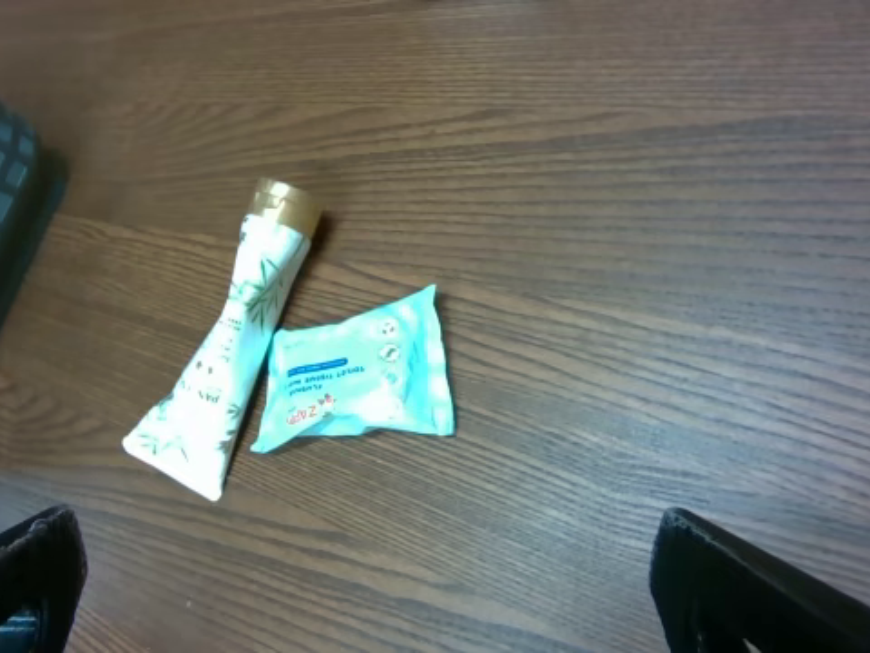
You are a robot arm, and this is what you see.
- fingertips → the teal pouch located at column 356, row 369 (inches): 9.8
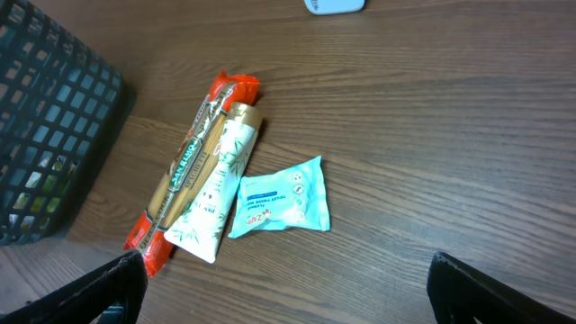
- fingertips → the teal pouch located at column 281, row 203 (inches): 9.7
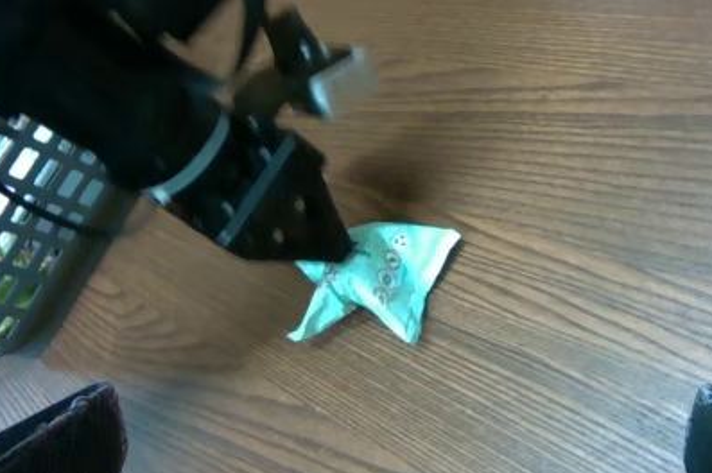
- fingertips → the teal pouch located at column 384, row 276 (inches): 11.8
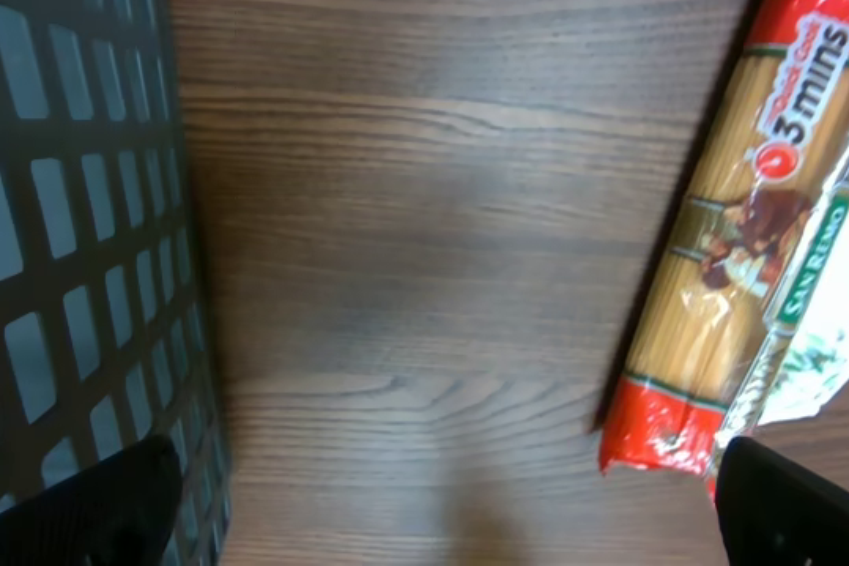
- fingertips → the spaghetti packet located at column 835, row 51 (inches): 10.5
